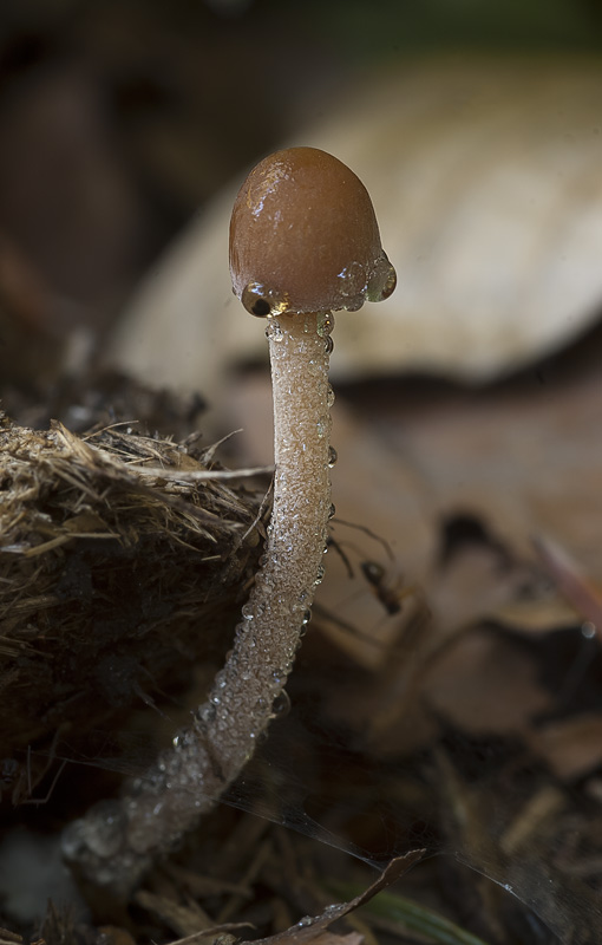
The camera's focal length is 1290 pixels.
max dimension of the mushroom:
4.3 cm.
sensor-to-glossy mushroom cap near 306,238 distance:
6.7 cm.
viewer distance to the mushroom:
6.7 cm.
